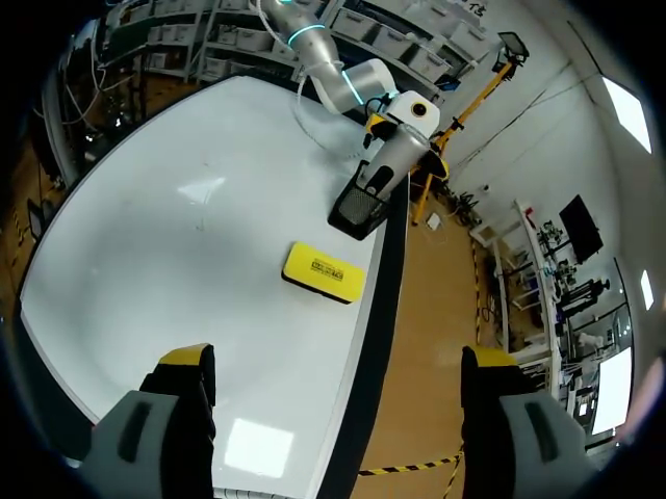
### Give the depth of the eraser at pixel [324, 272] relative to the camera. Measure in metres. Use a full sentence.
Along the camera's viewing axis, the eraser at pixel [324, 272] is 0.292 m out.

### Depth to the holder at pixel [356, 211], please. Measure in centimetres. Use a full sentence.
The holder at pixel [356, 211] lies at roughly 32.1 cm from the camera.

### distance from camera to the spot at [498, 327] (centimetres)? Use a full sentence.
Measured from the camera, the spot at [498, 327] is 179.1 cm away.

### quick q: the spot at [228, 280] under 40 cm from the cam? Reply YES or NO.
YES

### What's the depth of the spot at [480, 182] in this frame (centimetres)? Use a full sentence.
The spot at [480, 182] is at a depth of 222.8 cm.

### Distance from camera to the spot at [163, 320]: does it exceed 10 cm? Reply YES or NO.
YES

